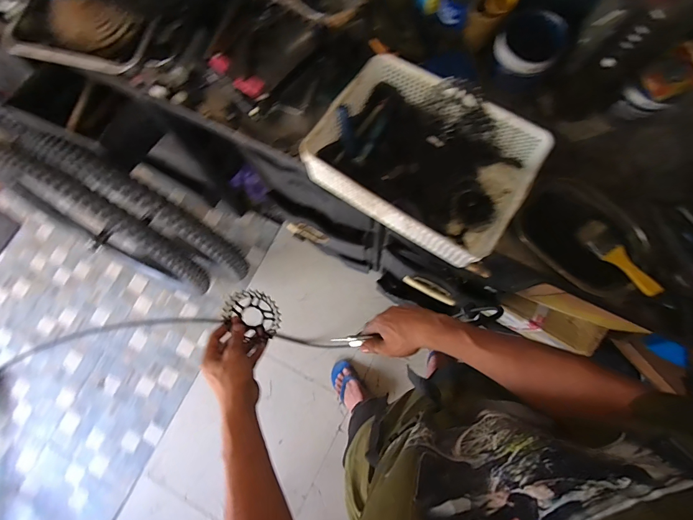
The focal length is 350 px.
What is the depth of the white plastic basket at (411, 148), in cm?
58.8
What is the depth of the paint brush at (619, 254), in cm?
56.6
